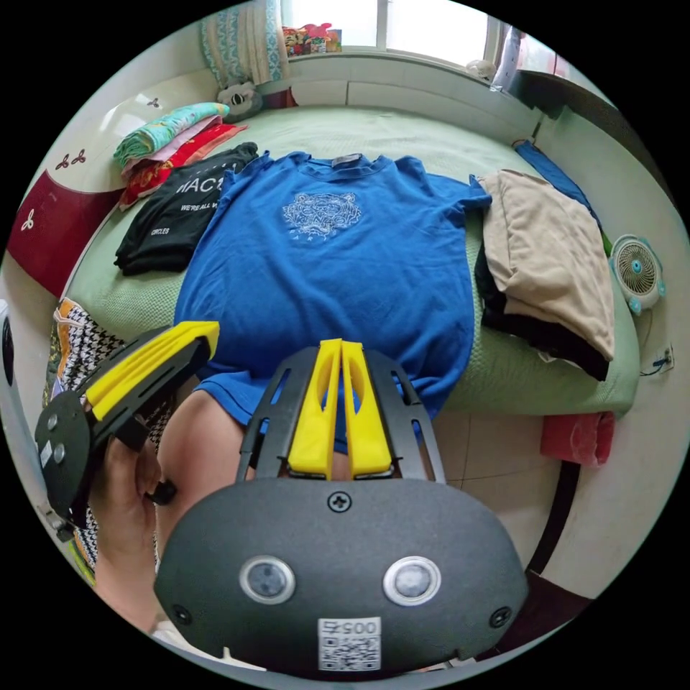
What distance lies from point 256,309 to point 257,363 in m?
0.08

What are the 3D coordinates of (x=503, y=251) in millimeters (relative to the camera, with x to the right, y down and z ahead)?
(219, -138, 213)

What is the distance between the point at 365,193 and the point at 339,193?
0.05 metres

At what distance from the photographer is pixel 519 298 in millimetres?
185

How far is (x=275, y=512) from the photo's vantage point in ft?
0.13

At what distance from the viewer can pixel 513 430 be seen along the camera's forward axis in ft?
2.18

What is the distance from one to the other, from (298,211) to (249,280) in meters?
0.16

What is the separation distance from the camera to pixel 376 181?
331mm

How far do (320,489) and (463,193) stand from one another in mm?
533

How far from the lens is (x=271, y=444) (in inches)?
2.50

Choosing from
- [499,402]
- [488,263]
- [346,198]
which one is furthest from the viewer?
[346,198]

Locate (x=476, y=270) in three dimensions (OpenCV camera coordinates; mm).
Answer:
(194, -120, 255)

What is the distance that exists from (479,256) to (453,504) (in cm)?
34.0

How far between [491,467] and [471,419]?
24.8cm

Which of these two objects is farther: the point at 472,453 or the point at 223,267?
the point at 472,453

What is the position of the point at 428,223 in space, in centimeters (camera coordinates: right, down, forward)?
(13.9, -21.7, 29.1)

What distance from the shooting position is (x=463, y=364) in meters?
0.23

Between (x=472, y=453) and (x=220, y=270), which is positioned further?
(x=472, y=453)

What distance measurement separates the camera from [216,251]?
0.962 feet

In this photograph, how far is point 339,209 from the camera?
12.12 inches

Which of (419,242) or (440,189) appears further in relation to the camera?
(440,189)

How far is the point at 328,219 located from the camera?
30.1 centimetres

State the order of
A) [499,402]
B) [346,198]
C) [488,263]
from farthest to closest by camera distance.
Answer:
[346,198], [499,402], [488,263]
